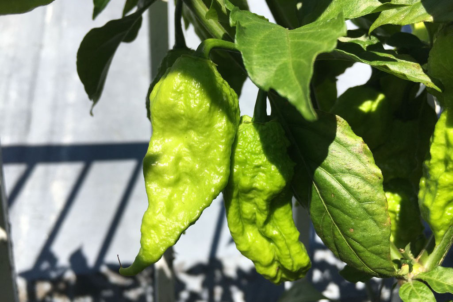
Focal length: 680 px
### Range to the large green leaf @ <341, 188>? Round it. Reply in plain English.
The depth is 0.24m.

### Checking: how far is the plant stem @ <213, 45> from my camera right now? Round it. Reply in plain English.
Somewhere near 0.23m.

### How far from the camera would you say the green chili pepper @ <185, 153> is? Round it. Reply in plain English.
Somewhere near 0.22m.

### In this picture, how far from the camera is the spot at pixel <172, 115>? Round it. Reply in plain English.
0.22m.

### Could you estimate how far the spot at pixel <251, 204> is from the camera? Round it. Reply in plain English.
It's roughly 0.24m from the lens.

